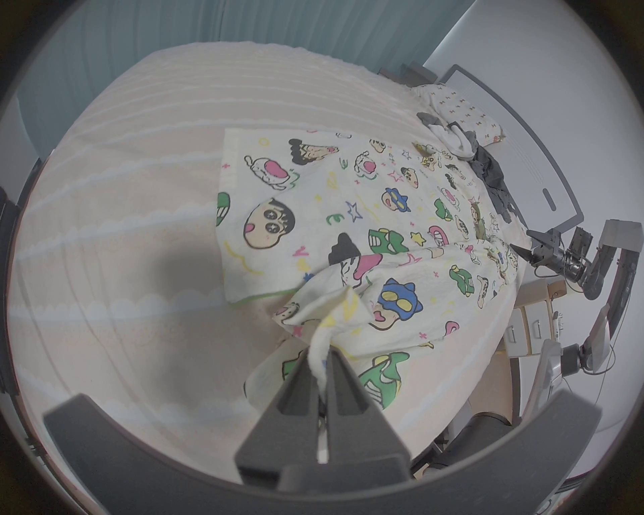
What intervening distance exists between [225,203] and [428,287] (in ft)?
0.677

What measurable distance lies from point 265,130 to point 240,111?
8.6 cm

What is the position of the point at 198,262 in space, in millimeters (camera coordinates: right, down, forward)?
(-93, 4, 115)

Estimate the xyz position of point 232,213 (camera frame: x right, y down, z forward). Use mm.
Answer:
(-75, -38, 135)

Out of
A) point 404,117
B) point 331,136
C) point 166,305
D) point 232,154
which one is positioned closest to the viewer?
point 166,305

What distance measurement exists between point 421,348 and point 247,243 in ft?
0.615

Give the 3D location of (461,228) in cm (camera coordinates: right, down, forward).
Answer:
(26.2, -5.4, 26.7)

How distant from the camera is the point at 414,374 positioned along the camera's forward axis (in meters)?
0.134

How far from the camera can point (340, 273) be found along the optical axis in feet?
0.408

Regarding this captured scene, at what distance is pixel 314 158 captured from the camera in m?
0.186

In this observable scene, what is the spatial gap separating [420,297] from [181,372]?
20.1cm

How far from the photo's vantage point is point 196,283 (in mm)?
110

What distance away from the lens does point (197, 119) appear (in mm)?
165

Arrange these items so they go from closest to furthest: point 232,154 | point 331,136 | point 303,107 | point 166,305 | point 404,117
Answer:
point 166,305 < point 232,154 < point 331,136 < point 303,107 < point 404,117

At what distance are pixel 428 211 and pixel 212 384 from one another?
32.5 centimetres

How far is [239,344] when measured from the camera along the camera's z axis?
0.344ft

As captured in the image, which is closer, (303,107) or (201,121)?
(201,121)

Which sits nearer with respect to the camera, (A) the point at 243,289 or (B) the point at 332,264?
(A) the point at 243,289

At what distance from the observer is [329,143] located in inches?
8.24

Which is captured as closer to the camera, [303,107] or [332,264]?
[332,264]

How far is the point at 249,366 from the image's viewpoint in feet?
0.331

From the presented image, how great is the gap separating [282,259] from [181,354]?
0.328 feet

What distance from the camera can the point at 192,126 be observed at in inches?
6.25
